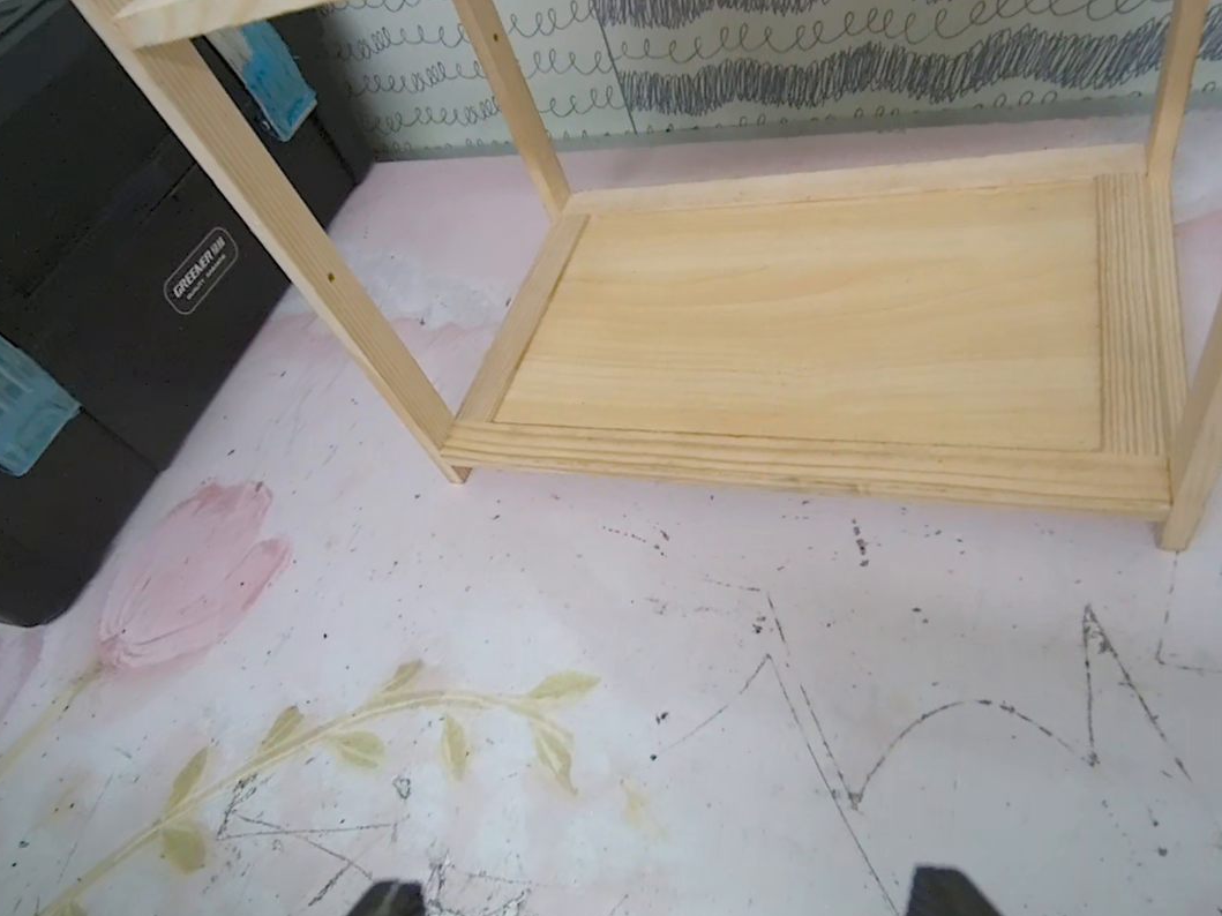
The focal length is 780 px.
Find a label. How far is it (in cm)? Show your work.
Position in the image: (202, 269)
Edge pixels: (171, 306), (230, 236)
Span in pixels = sqrt((230 - 171)**2 + (306 - 236)**2) = 92 px
Actual span ~ 5.5 cm
Depth = focal length * actual span / span in pixels = 780 * 5.5 / 92 = 46.6 cm
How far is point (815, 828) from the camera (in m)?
0.246
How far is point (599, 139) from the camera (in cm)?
56.0
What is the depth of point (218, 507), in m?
0.426
